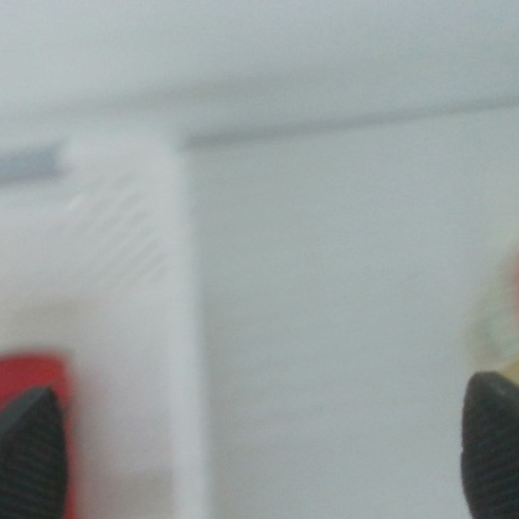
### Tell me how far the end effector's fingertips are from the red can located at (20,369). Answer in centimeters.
28.8 cm

